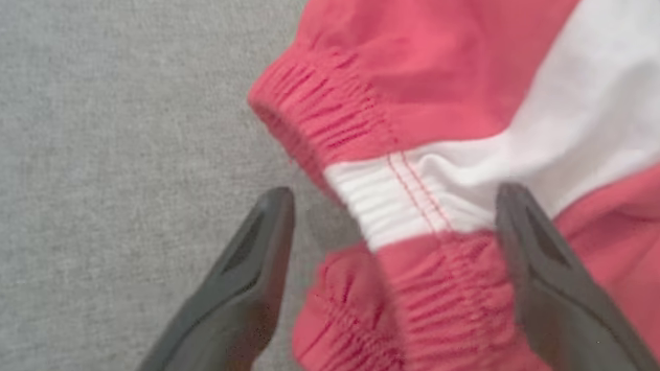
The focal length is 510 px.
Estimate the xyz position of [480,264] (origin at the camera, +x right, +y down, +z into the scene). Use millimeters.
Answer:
(31, 16, 102)

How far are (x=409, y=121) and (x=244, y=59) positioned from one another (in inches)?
4.50

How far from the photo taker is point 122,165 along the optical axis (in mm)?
174

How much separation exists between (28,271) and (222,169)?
0.061 metres

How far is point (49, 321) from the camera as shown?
0.479 ft

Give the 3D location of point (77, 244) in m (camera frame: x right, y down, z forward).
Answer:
(-0.072, 0.017, 0.158)

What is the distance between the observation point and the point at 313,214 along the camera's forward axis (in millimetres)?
172

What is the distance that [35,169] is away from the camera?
0.554 feet

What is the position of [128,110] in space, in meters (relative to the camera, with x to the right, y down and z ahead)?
(-0.070, -0.026, 0.186)

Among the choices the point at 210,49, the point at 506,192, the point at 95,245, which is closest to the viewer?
the point at 506,192

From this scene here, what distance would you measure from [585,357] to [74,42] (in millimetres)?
202

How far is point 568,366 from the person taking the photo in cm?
7.1

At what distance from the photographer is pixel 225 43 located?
0.691 ft

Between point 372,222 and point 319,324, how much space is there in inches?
1.50

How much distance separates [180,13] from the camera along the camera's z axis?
217mm

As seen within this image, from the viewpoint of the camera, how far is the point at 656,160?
3.69 inches

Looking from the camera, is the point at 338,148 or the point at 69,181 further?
the point at 69,181

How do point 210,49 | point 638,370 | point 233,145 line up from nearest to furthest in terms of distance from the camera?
point 638,370, point 233,145, point 210,49

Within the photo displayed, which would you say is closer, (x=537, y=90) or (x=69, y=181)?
(x=537, y=90)

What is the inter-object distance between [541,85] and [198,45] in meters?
0.147

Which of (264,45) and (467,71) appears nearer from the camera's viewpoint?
(467,71)

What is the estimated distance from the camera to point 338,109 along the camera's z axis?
116 millimetres

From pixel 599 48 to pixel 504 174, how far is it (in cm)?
3.1
